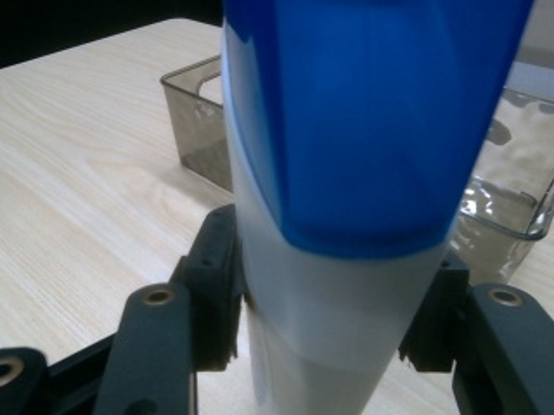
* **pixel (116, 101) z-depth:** 41.9 centimetres
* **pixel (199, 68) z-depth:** 30.2 centimetres
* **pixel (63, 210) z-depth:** 28.5 centimetres
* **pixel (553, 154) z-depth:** 27.4 centimetres
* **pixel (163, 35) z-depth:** 58.7 centimetres
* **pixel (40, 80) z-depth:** 46.1 centimetres
